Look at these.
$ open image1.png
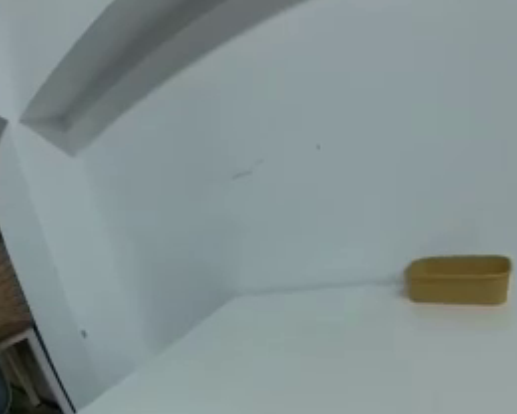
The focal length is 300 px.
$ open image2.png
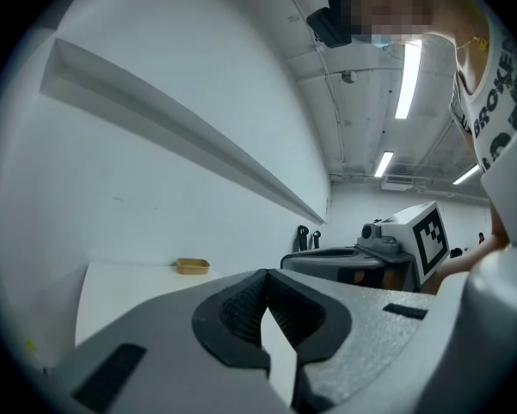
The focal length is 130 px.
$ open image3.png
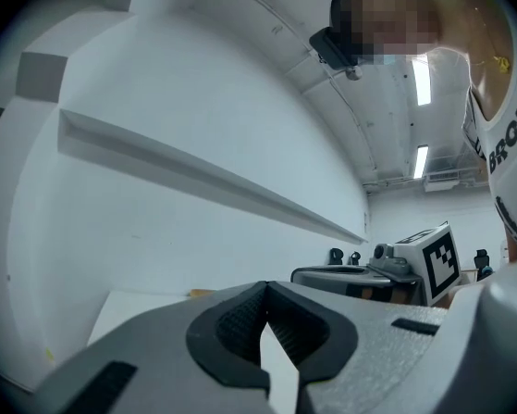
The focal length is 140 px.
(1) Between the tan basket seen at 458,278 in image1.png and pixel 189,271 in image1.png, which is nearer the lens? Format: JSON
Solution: {"value": "tan basket seen at 458,278 in image1.png"}
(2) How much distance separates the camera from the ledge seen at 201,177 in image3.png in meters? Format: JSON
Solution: {"value_m": 0.859}
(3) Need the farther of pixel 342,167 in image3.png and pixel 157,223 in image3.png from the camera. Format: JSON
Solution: {"value": "pixel 342,167 in image3.png"}
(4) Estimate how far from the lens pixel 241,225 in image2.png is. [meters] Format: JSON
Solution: {"value_m": 1.052}
